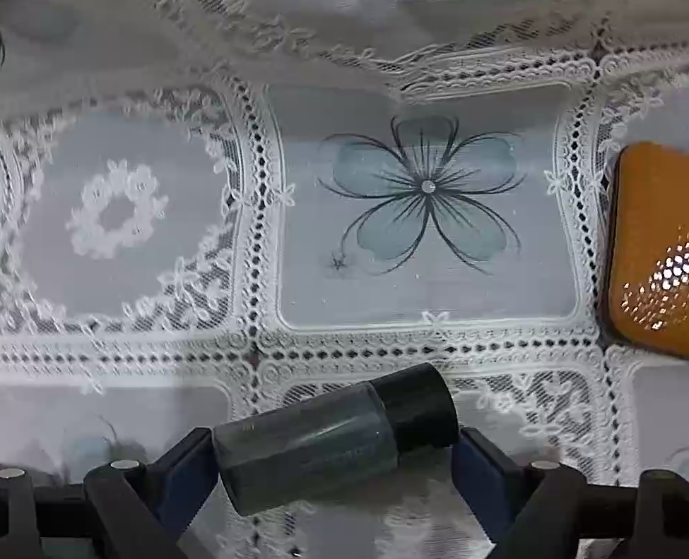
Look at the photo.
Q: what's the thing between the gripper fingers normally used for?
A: It looks like a small bottle, normally used for holding liquid.
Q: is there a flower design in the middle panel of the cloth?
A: Yes, there is
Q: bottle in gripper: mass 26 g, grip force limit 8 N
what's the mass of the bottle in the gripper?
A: 26 g
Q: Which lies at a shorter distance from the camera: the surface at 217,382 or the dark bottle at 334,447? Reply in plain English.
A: The dark bottle at 334,447, by the look of it.
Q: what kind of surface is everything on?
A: A lacy, pale tablecloth
